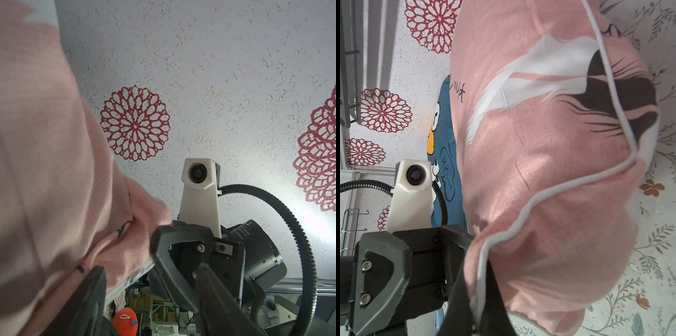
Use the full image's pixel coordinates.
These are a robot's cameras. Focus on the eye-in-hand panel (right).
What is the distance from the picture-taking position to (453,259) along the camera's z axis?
15.9cm

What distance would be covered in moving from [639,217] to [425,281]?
9.46 inches

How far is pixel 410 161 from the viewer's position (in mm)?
188

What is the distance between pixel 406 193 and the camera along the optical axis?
0.605 ft

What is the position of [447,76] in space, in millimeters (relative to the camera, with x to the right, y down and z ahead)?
(-200, -279, 584)

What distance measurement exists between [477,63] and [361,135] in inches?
28.60

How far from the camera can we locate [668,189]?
227mm

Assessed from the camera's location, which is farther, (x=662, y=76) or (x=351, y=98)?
(x=351, y=98)

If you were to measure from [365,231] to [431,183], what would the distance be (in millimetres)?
802

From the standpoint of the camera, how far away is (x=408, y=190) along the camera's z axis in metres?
0.184

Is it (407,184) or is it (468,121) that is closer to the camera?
(407,184)

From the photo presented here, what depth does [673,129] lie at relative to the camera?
228 mm

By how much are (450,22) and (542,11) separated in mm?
420

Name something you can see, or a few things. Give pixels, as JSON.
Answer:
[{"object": "pink pillowcase", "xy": [544, 145]}]

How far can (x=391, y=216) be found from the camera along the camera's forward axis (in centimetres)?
17.7

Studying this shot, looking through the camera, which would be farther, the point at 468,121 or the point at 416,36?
the point at 416,36

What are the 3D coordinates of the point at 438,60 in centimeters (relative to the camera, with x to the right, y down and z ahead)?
(-21.2, -30.4, 53.6)

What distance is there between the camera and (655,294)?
22.9cm
